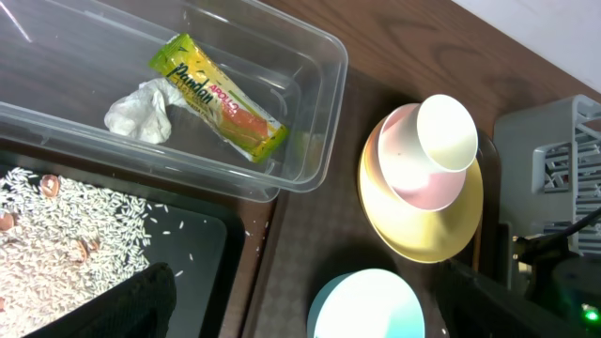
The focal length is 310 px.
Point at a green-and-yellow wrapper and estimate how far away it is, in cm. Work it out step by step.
Position in the image: (238, 120)
Edges: (163, 47), (272, 150)
Apparent size = √((272 - 163)² + (150 - 47)²) = 150 px
Real size ≈ 13.2 cm
Distance = focal length × real size / apparent size = 310 × 13.2 / 150 = 27.3 cm
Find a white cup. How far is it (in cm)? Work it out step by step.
Position in the image: (430, 140)
Edges: (382, 134), (476, 134)
Apparent size = 476 - 382 = 94 px
Real size ≈ 9.2 cm
Distance = focal length × real size / apparent size = 310 × 9.2 / 94 = 30.3 cm
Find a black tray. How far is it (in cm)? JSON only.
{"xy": [209, 238], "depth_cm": 28.8}
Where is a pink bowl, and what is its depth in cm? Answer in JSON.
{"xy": [428, 191], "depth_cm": 35.8}
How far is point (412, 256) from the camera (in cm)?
34.8
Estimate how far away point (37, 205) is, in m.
0.243
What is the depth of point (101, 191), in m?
0.261
